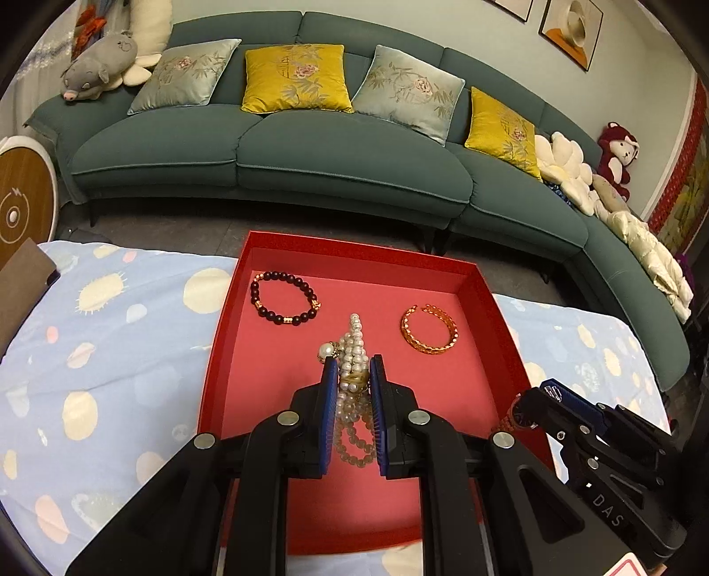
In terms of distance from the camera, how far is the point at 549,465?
0.462ft

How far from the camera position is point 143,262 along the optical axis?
0.762ft

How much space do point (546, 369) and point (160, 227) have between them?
1.15m

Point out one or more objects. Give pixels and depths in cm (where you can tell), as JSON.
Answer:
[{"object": "pearl strand", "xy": [352, 349]}, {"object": "gold bangle", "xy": [428, 330]}, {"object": "red box", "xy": [480, 288], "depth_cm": 26.8}, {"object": "dark bead bracelet", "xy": [283, 299]}]

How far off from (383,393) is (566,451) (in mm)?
108

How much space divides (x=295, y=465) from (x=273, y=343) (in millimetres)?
160

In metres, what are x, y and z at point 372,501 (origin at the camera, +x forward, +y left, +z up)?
(0.150, -0.012, -0.139)

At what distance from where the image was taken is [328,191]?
70.7cm

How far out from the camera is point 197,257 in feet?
0.84

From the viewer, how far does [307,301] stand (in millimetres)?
253

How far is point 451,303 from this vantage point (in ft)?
0.98

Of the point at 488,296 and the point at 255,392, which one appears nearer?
the point at 255,392

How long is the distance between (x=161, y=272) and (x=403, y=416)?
270 mm

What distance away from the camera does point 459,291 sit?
1.001ft

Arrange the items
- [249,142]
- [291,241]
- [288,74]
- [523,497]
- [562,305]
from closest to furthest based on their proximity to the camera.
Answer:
[523,497] < [291,241] < [249,142] < [288,74] < [562,305]

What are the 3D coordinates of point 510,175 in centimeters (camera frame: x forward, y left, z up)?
(84.7, -58.5, 46.2)

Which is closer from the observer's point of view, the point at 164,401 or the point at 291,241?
the point at 164,401

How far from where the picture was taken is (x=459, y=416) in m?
0.21
